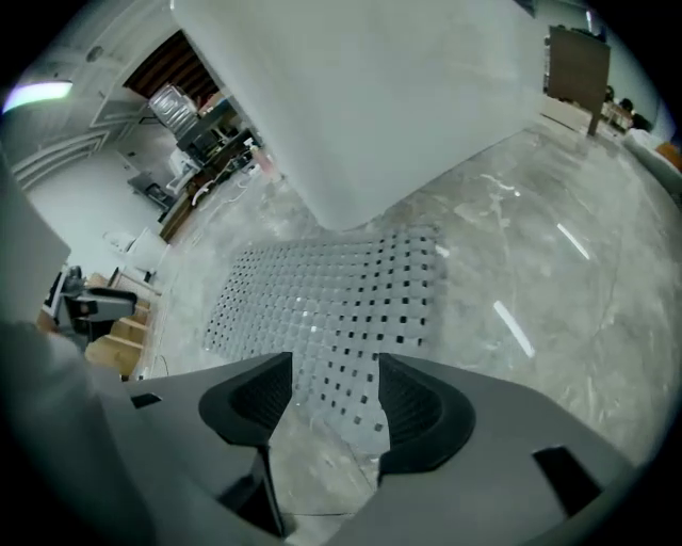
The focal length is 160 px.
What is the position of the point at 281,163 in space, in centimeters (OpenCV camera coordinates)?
(-11.2, -22.0, 27.7)

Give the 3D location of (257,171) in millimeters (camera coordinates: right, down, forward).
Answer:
(-648, -828, 1095)

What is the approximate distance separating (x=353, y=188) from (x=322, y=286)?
0.704 ft

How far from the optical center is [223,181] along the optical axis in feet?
5.85

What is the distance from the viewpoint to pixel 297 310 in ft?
1.09

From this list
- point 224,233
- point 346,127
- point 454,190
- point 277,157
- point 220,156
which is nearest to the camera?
point 346,127

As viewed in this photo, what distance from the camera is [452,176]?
0.35 m

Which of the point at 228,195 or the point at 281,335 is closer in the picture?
the point at 281,335

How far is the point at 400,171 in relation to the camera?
0.32 meters

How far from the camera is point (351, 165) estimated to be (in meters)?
0.27

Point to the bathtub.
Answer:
(363, 96)

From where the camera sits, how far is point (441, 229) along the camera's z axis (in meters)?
0.29

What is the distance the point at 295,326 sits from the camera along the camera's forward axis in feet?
1.04

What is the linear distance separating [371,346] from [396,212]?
300 mm

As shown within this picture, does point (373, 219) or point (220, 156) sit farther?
point (220, 156)

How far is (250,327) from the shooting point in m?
0.36

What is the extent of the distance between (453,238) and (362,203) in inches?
8.06

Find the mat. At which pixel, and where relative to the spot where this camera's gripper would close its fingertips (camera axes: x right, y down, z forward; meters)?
[331,298], offset (-0.005, -0.005, 0.209)

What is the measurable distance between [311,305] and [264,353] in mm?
151
